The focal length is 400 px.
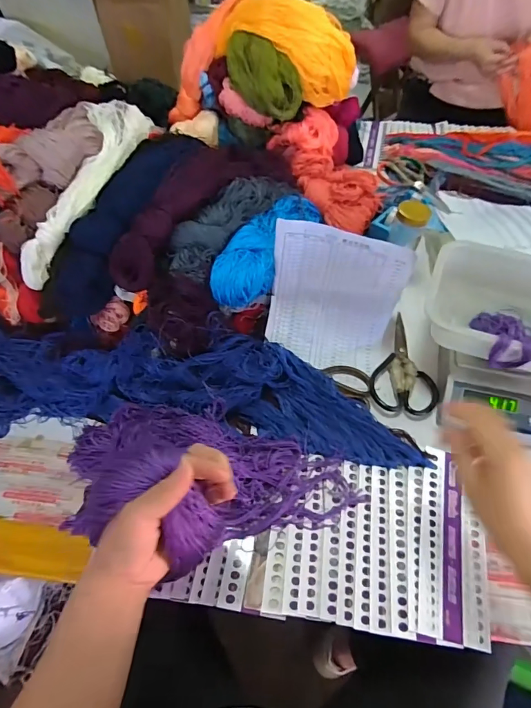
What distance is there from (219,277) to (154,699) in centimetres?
67.4

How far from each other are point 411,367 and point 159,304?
419 millimetres

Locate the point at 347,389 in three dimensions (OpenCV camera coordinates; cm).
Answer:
(13.5, 6.0, 64.8)

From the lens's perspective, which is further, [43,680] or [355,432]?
[355,432]

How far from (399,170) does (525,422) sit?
2.414ft

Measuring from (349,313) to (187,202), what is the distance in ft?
1.086

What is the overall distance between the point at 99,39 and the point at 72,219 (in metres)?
2.270

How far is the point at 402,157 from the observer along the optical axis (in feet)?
3.511

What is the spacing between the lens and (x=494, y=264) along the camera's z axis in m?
0.671

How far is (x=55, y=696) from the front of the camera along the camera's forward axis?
0.980 ft

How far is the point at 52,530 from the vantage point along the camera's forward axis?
57.0cm

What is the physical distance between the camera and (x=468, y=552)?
1.640 ft

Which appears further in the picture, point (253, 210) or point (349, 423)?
point (253, 210)

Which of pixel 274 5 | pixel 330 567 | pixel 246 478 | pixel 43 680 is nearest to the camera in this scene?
pixel 43 680

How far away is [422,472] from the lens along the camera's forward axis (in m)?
0.560

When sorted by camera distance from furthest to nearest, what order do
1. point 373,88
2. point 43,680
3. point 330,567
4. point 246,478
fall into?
point 373,88
point 246,478
point 330,567
point 43,680

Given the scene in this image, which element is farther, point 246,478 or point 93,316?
point 93,316

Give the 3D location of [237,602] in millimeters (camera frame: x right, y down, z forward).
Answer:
(-35, 308, 477)

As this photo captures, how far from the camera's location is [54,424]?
651 mm

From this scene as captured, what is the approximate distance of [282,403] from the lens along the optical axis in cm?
63.0

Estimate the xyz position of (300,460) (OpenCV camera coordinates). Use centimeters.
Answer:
(5.1, 15.7, 57.6)

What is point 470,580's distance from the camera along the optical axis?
1.578ft

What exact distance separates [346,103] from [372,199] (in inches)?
10.49
